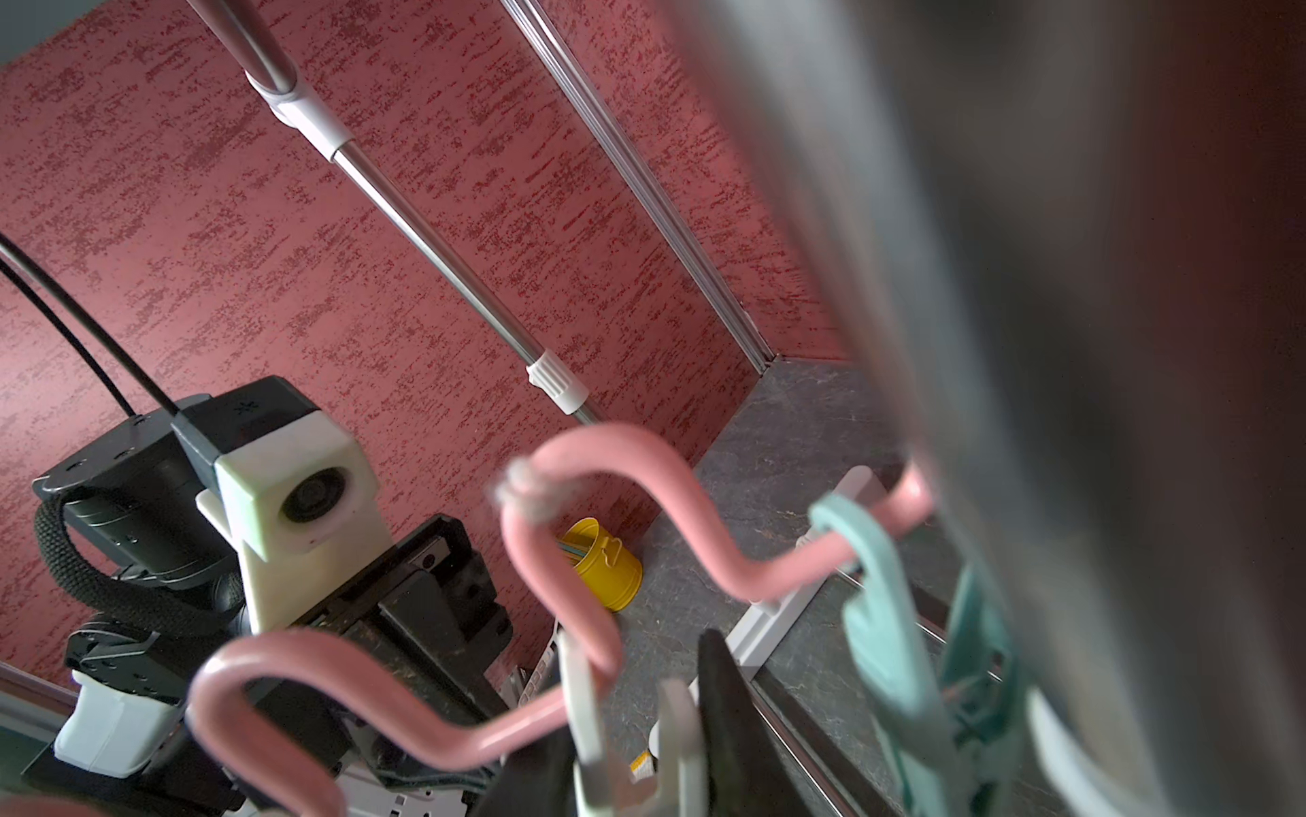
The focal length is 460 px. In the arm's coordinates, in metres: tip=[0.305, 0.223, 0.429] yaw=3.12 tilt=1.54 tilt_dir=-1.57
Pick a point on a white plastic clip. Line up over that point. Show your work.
White plastic clip: pixel (551, 376)
Spot straight below the gripper: below the picture
Error right in the picture ~ -0.108 m
Error up in the picture ~ 0.278 m
Picture right, in the arm's axes = (cos(yaw), sin(yaw)) = (cos(3.12), sin(3.12)) = (-1.000, 0.022)
Picture up, in the arm's axes = (-sin(yaw), cos(yaw)) = (-0.022, -1.000)
Move = error right * picture right + error up * picture up = -0.108 * (-1.000, 0.022) + 0.278 * (-0.022, -1.000) = (0.102, -0.280) m
Target = tip + move = (0.305, 0.223) + (0.102, -0.280) = (0.407, -0.057) m
Distance to move = sqrt(0.102**2 + (-0.280)**2) = 0.298 m
Lined up to begin with (within 0.02 m)? 0.298 >= 0.02, so no
